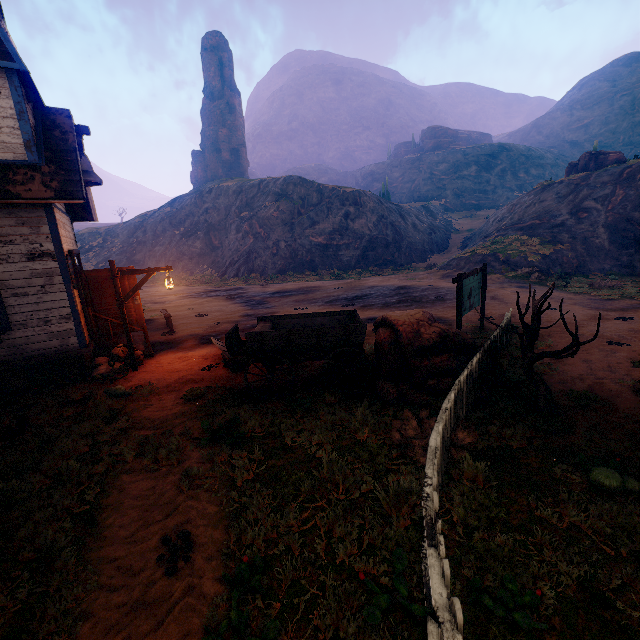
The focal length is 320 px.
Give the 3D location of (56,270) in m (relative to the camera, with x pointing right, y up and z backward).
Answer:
(-7.08, 1.33, -8.60)

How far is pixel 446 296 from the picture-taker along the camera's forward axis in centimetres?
1838

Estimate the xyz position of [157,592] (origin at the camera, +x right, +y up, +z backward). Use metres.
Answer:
(-1.72, -2.88, -3.38)

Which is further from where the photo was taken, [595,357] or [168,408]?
[595,357]

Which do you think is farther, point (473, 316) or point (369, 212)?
point (369, 212)

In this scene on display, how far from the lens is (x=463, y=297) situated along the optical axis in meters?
9.46

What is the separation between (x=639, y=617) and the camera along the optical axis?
2893mm

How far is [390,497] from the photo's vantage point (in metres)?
4.16

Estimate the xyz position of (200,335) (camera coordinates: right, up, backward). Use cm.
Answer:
(-507, -66, -1357)

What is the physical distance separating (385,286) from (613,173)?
21.4 m

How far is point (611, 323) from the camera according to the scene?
445 inches

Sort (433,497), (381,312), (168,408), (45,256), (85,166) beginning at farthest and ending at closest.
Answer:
(381,312) → (85,166) → (45,256) → (168,408) → (433,497)

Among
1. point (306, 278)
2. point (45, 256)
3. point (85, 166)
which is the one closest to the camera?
point (45, 256)

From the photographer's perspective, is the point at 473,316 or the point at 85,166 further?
the point at 473,316

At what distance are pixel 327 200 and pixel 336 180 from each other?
43.1 meters

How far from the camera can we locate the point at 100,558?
381 cm

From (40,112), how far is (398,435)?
12.8 meters

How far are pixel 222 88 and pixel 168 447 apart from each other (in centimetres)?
7517

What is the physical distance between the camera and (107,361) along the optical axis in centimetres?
1013

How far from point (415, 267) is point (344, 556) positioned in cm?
3346

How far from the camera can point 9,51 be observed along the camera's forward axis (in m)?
7.43

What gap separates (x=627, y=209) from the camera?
76.6ft

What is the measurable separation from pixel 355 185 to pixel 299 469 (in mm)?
77430
